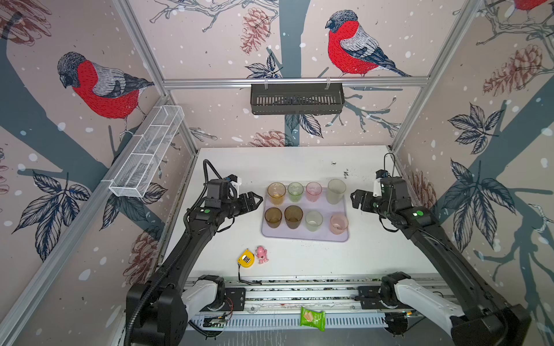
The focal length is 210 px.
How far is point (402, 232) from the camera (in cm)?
54.7
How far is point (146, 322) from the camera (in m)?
0.401
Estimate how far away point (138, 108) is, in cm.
82.4
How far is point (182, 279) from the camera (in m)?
0.440
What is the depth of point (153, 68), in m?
0.873
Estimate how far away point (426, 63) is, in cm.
89.5
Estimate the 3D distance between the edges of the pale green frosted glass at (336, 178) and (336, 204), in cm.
13.8
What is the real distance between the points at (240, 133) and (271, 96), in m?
0.327
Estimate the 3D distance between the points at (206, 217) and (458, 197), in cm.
90.6
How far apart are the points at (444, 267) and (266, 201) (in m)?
0.695
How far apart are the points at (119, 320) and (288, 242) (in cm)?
63.6
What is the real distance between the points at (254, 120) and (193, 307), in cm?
85.3
